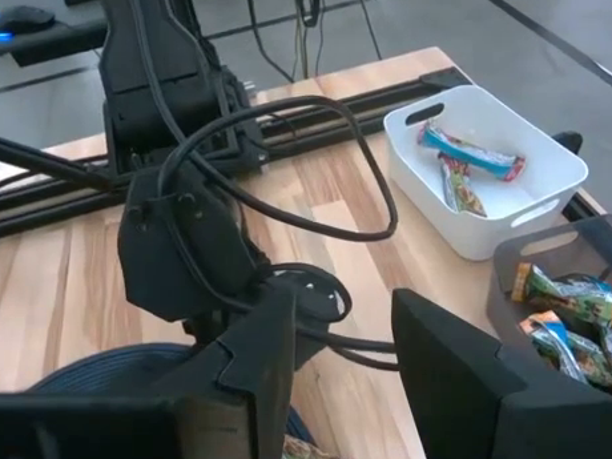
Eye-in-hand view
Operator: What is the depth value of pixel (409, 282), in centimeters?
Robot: 46.3
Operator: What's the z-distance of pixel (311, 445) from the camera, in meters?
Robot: 0.357
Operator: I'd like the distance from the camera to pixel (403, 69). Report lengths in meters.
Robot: 0.720
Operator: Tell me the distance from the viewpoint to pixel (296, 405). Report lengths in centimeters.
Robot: 39.4
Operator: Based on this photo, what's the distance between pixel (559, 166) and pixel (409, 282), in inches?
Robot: 7.9
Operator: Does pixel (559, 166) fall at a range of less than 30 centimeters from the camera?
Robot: No.
